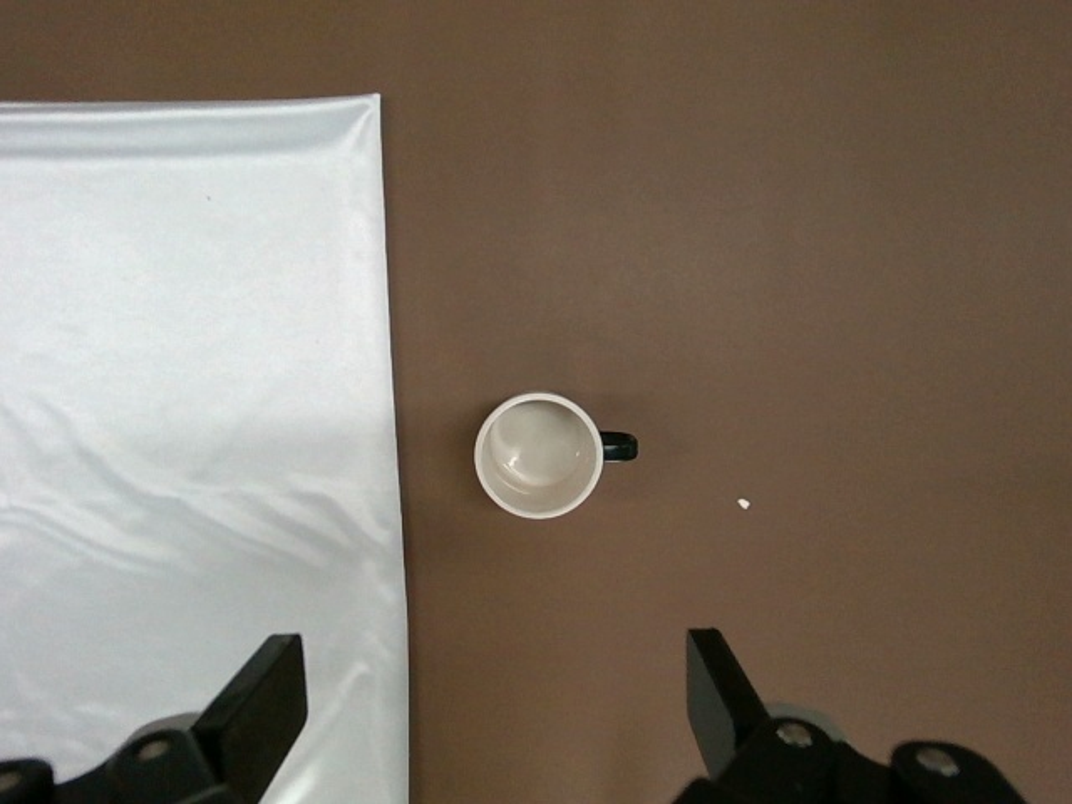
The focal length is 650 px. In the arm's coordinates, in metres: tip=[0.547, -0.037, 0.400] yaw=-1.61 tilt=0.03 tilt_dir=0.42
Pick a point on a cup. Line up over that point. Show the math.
Cup: at (541, 453)
Spot straight below the gripper: (529, 433)
Gap right in the picture ≈ 0.010 m
Gap up in the picture ≈ -0.018 m
Picture right, in the arm's axes = (cos(yaw), sin(yaw)) = (cos(-1.61), sin(-1.61)) = (-0.039, -0.999)
Picture up, in the arm's axes = (-sin(yaw), cos(yaw)) = (0.999, -0.039)
Move = gap right × picture right + gap up × picture up = 0.010 × (-0.039, -0.999) + (-0.018) × (0.999, -0.039) = (-0.018, -0.009) m
Target = tip + move = (0.547, -0.037) + (-0.018, -0.009) = (0.529, -0.046) m
Distance to move = √((-0.018)² + (-0.009)²) = 0.02012 m
Lined up before the move (within 0.02 m)? 0.02012 ≥ 0.02, so no
